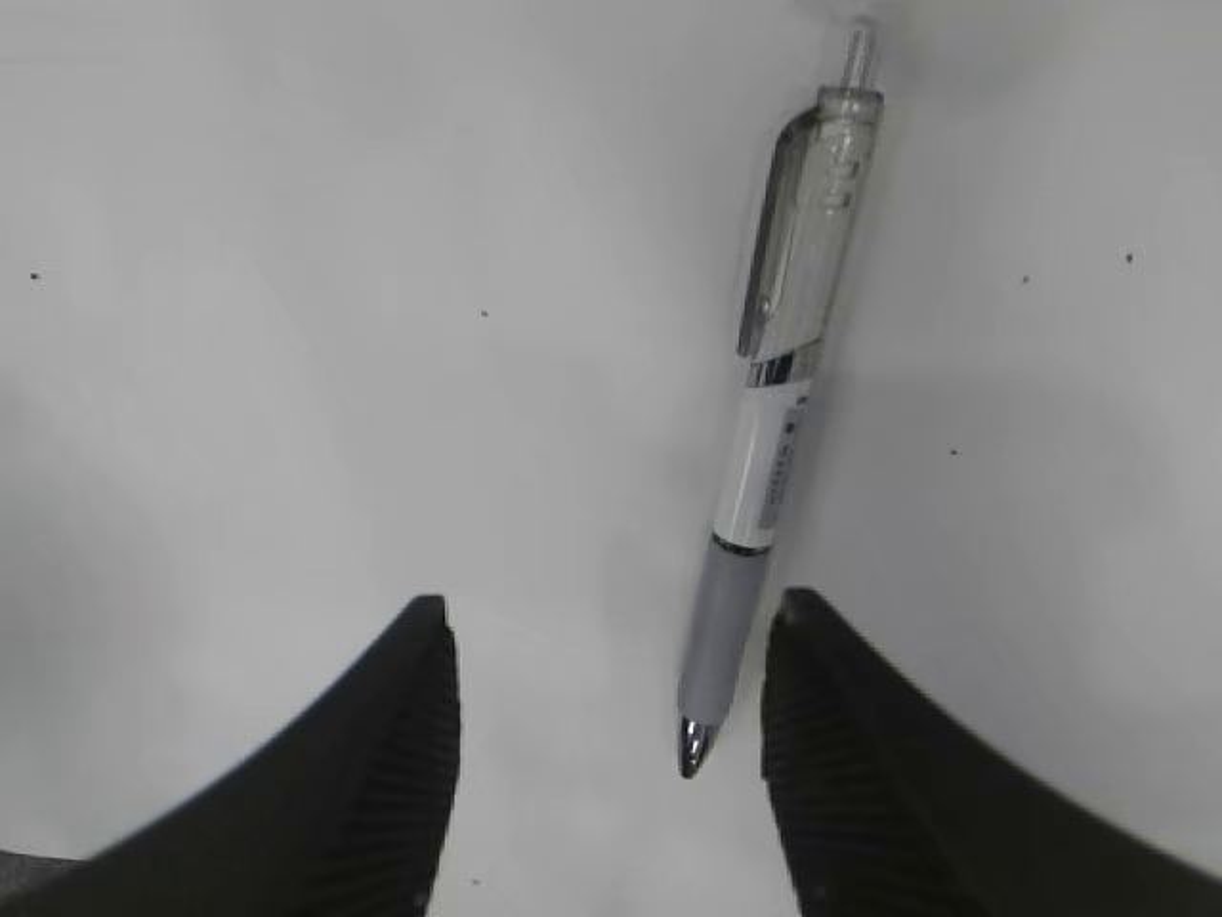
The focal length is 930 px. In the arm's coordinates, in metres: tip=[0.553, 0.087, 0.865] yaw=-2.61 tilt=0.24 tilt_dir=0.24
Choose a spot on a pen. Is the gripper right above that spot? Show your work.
Pen: pixel (774, 440)
Spot straight below the gripper: (678, 429)
Error right in the picture ≈ 0.018 m
Error up in the picture ≈ 0.003 m
Picture right, in the arm's axes = (cos(yaw), sin(yaw)) = (cos(-2.61), sin(-2.61)) = (-0.862, -0.507)
Picture up, in the arm's axes = (-sin(yaw), cos(yaw)) = (0.507, -0.862)
Move = error right * picture right + error up * picture up = 0.018 * (-0.862, -0.507) + 0.003 * (0.507, -0.862) = (-0.014, -0.012) m
New position = tip + move = (0.553, 0.087) + (-0.014, -0.012) = (0.539, 0.075) m
Length of the move = sqrt((-0.014)^2 + (-0.012)^2) = 0.018 m
Lined up (within 0.02 m)? 0.018 < 0.02, so yes
